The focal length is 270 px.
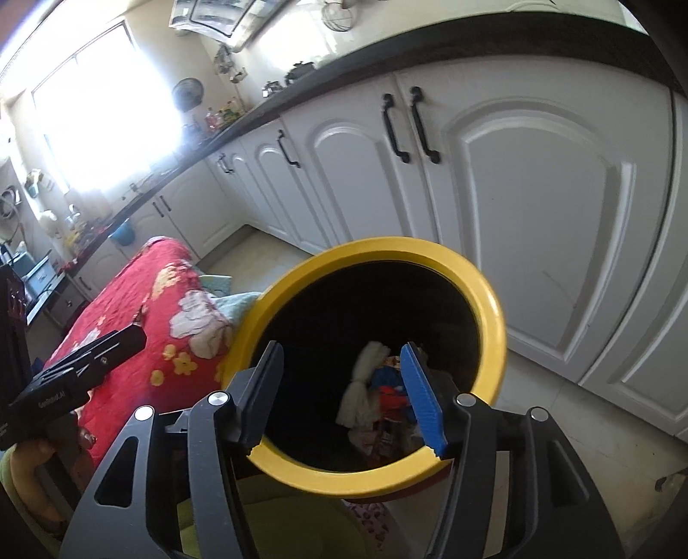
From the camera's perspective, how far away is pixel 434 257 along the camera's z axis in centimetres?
26.0

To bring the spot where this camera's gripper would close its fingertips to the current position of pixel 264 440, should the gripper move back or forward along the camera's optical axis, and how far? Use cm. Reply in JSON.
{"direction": "forward", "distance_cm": 5.7}

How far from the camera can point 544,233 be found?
0.968ft

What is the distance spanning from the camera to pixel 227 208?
1.692 m

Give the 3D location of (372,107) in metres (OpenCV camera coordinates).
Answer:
(0.052, -0.301, 0.380)

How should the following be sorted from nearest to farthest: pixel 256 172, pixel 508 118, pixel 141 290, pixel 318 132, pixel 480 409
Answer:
pixel 480 409
pixel 508 118
pixel 141 290
pixel 318 132
pixel 256 172

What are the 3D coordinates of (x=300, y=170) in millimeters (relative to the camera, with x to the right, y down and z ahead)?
(-121, -328, 720)

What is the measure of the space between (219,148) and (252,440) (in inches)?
56.32

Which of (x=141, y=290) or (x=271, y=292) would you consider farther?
(x=141, y=290)

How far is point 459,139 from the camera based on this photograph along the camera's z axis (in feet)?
1.017

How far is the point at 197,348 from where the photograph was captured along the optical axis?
225 millimetres

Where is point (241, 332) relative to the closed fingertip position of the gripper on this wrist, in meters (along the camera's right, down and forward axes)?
(-0.114, 0.020, 0.150)

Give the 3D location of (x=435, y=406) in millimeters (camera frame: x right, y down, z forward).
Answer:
(30, 40, 75)

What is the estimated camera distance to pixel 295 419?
27.9 centimetres

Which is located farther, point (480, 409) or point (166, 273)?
point (166, 273)

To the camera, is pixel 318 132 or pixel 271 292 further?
pixel 318 132

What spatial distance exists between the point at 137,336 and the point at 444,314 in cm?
29.3

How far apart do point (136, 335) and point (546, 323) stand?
586mm

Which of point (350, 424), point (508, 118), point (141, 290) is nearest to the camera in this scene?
point (508, 118)

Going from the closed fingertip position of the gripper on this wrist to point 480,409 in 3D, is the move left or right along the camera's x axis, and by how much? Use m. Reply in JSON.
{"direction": "right", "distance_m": 0.043}

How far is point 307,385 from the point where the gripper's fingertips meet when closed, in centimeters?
24.2

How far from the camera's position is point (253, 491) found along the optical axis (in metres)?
0.210

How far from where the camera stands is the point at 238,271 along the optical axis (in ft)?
4.955

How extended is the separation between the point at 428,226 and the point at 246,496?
1.737ft

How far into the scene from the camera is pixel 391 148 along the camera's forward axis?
0.424 metres

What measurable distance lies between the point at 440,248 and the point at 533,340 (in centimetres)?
38.7

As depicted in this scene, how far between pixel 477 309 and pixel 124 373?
0.394m
